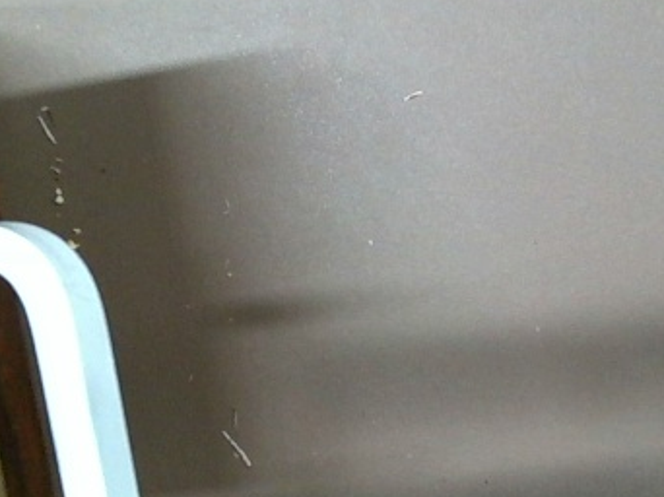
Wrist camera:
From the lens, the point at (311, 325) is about 28.4 cm away.
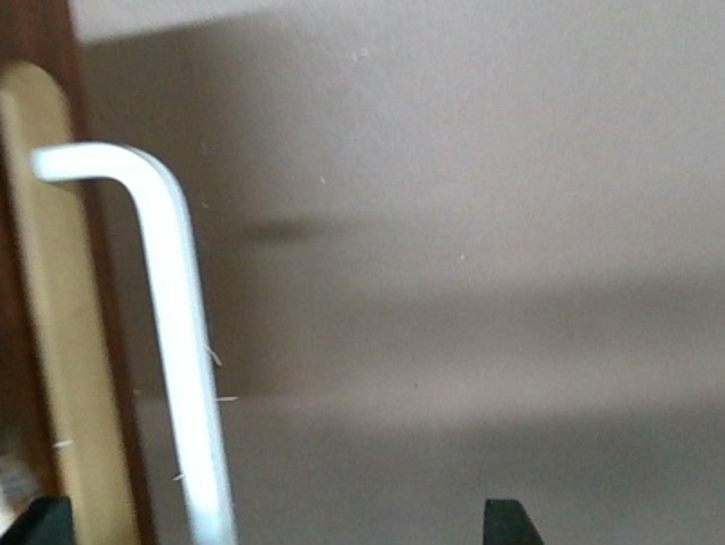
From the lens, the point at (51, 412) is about 15.9 cm away.
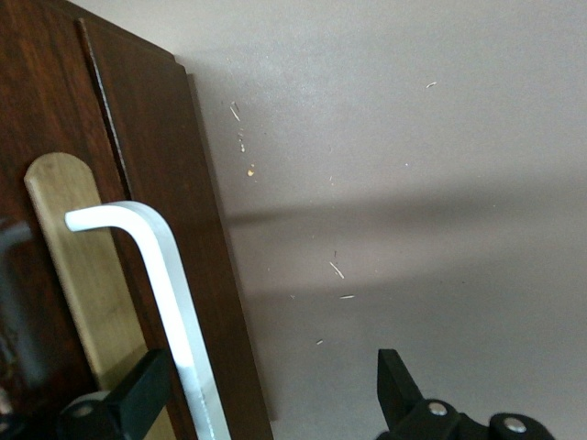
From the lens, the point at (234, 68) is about 25.4 cm away.
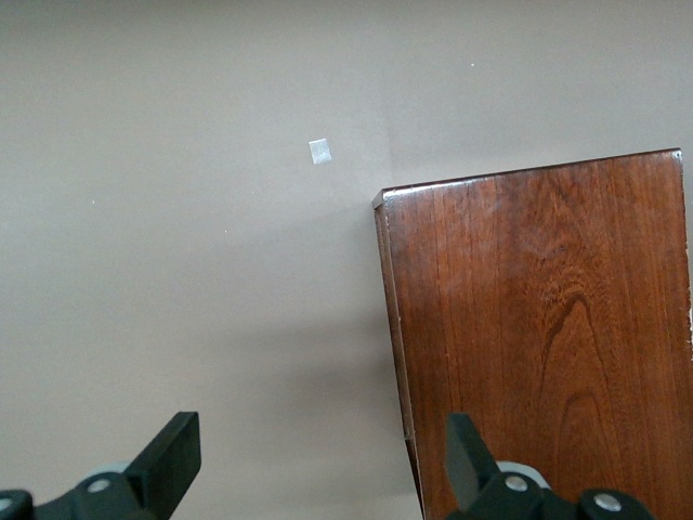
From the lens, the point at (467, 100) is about 55.0 cm away.
